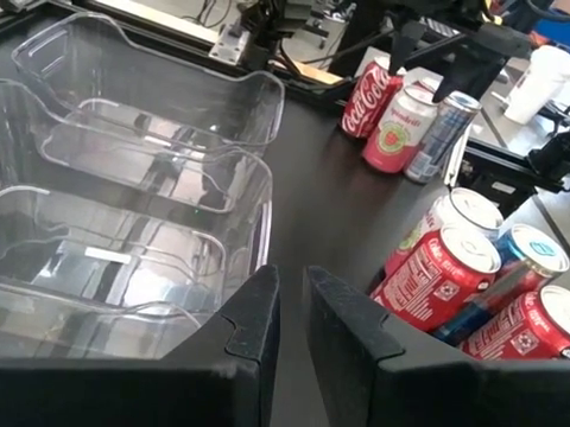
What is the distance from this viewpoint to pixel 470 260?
324 millimetres

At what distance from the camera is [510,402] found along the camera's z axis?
36 mm

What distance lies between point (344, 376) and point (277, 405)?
0.268 m

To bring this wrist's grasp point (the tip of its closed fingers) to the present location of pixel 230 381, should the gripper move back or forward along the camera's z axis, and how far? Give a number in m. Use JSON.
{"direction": "back", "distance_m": 0.077}

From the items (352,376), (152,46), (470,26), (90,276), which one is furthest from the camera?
(152,46)

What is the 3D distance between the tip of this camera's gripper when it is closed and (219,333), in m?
0.047

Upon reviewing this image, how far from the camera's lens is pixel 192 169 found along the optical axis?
471 mm

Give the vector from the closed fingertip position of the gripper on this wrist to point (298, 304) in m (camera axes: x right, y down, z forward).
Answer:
(0.011, 0.072, 0.281)

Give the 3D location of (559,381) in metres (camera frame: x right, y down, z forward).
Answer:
(0.025, 0.015, 0.036)

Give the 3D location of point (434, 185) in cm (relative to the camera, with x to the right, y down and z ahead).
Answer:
(25.1, -4.7, 67.3)

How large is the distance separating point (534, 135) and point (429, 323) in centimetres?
405.3

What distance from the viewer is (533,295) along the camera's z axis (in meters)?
0.330

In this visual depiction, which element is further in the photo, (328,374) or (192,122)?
(192,122)

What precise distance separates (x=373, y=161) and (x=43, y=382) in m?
0.641

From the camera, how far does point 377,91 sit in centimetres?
64.9

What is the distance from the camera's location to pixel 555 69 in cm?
349.2

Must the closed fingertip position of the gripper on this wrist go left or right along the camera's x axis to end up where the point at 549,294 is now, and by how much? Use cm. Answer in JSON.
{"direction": "right", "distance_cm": 21.4}

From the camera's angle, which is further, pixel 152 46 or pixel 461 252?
pixel 152 46

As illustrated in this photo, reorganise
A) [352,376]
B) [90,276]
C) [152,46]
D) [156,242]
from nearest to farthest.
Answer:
[352,376] < [90,276] < [156,242] < [152,46]

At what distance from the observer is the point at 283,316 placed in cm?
37.3

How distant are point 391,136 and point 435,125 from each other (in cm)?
6.9

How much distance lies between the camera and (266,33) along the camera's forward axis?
2.077ft

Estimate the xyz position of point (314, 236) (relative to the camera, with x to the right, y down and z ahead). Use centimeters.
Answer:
(3.4, 2.8, 47.1)

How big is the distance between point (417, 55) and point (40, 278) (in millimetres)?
682

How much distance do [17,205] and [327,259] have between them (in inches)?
12.82

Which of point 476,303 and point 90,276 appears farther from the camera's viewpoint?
point 476,303

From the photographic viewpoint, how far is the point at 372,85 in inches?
25.57
